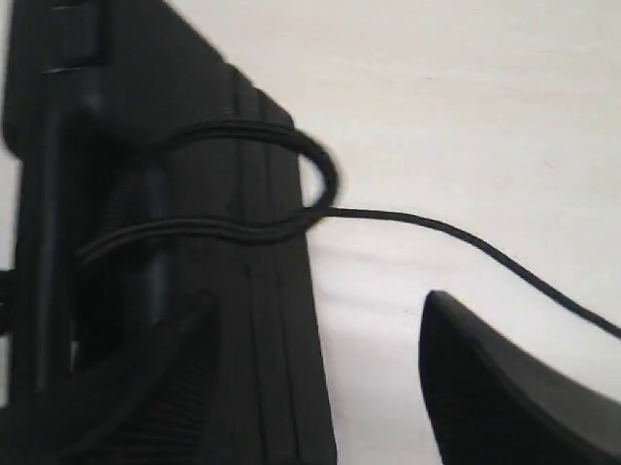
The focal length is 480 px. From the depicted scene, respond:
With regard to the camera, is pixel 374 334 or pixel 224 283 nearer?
pixel 224 283

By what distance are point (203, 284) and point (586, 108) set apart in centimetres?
37.8

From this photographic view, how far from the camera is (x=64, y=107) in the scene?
163 mm

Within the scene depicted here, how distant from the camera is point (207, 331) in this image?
0.099 meters

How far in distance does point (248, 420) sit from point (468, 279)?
22.9cm

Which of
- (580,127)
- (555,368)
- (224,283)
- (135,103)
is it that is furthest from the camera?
(580,127)

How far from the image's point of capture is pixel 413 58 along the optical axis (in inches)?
17.00

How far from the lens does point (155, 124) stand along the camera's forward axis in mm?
187

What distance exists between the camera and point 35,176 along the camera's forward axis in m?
0.161

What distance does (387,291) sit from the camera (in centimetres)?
38.3

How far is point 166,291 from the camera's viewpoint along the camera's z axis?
17.9 centimetres

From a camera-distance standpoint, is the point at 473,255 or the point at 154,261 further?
the point at 473,255

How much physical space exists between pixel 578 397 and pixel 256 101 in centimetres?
26.2

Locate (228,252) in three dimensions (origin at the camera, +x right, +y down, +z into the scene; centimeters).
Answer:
(-3.9, 1.9, 23.2)

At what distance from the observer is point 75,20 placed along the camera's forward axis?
0.556 ft

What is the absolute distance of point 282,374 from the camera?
0.270 meters

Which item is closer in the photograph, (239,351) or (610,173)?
(239,351)

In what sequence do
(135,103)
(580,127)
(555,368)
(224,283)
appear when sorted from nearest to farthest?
1. (135,103)
2. (224,283)
3. (555,368)
4. (580,127)

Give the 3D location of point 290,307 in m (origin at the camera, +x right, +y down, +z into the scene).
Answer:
(-0.012, 0.059, 0.304)

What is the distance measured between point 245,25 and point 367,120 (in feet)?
0.472

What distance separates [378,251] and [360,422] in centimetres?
13.1

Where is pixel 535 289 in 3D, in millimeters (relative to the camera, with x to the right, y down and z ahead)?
(178, 59, 381)

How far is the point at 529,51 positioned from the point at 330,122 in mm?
191
